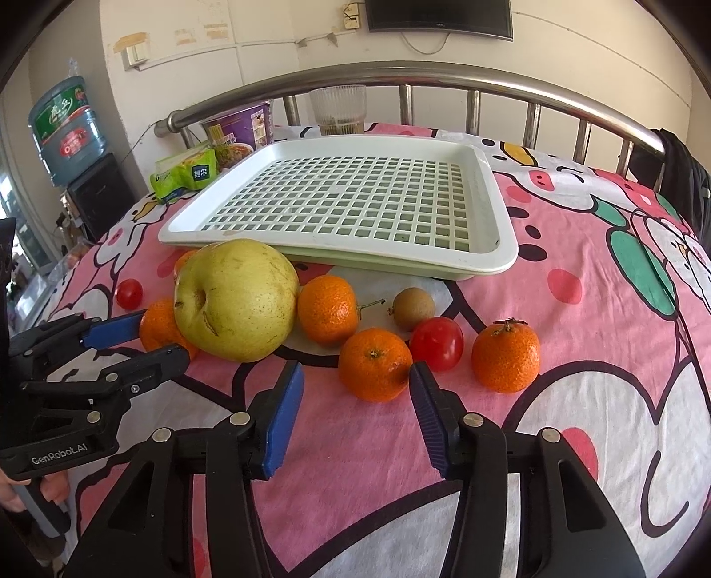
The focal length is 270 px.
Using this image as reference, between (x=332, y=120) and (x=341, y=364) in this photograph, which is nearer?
(x=341, y=364)

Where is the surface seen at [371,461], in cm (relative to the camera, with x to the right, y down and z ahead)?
(0.9, 7.9, 11.5)

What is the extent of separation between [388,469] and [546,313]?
14.7 cm

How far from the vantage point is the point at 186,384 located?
14.8cm

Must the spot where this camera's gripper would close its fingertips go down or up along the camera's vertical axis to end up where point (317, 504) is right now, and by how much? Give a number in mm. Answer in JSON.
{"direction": "down", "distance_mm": 61}

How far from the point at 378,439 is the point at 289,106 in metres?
0.692

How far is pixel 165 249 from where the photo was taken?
26.0cm

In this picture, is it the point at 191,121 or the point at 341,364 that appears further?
the point at 191,121

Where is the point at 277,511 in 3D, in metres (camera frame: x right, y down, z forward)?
(-0.036, 0.103, 0.098)

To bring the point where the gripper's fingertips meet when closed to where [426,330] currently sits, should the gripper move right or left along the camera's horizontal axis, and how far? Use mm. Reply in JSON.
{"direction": "right", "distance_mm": 36}

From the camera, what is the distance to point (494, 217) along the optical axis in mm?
175

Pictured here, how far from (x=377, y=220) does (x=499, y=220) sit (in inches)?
3.91

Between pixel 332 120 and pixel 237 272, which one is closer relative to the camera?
pixel 237 272

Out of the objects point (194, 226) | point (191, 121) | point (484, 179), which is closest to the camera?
point (484, 179)

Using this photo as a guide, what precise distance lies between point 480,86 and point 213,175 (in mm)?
515

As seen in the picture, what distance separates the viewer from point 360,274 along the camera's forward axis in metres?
0.198

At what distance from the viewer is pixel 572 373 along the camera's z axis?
125 millimetres

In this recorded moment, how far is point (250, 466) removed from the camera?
63mm

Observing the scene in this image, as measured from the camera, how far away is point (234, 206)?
27.8 cm

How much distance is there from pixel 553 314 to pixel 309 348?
17.0cm

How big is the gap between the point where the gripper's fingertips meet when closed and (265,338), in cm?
4.7

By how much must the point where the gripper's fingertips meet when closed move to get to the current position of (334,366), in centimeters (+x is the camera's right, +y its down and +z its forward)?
(-1.1, 0.3, 2.2)

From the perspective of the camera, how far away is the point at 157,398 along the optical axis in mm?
141

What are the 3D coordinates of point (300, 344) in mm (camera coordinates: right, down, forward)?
(-32, 29, 164)

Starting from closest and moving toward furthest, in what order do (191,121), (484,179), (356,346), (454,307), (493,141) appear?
(356,346) < (454,307) < (484,179) < (493,141) < (191,121)

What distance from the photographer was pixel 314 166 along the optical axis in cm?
32.5

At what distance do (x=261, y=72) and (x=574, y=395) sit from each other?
160.8cm
